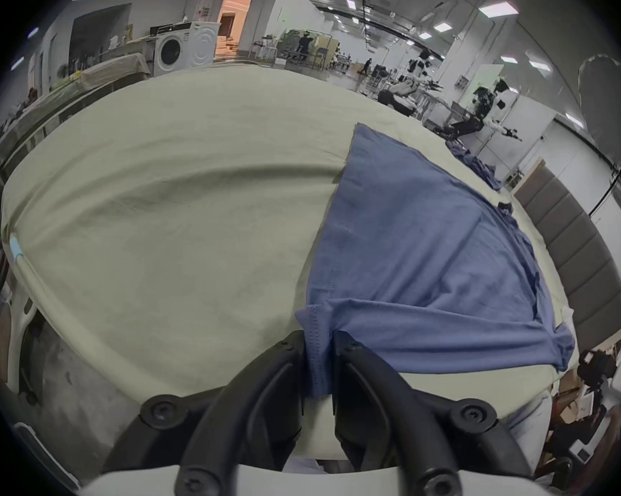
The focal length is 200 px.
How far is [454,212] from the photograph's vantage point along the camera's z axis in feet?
0.784

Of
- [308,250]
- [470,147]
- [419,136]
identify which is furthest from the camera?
[470,147]

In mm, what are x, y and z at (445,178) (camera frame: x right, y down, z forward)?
(252, -132, 310)

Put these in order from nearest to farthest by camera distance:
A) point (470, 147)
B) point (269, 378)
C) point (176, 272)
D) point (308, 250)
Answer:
1. point (269, 378)
2. point (176, 272)
3. point (308, 250)
4. point (470, 147)

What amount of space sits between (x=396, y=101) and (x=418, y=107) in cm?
83.2

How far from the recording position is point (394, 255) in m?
0.165

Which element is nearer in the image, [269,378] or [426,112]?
[269,378]

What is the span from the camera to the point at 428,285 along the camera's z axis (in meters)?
0.153

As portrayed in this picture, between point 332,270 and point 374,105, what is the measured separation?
0.823 m

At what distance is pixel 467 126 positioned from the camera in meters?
1.757

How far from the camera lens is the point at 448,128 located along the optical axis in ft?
6.376

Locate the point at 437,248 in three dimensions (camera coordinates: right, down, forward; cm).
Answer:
(13.0, 0.1, 18.2)

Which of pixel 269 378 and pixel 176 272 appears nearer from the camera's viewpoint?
pixel 269 378

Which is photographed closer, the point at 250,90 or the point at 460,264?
the point at 460,264

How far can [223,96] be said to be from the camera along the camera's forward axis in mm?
314

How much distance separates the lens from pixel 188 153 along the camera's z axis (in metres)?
0.178

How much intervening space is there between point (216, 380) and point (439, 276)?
0.192m

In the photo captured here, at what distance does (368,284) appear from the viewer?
0.141m

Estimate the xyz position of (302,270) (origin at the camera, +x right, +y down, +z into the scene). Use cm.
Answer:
(-0.6, 1.6, 14.0)

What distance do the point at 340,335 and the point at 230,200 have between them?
0.133m

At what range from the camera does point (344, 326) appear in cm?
12.0

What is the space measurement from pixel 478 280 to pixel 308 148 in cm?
26.6
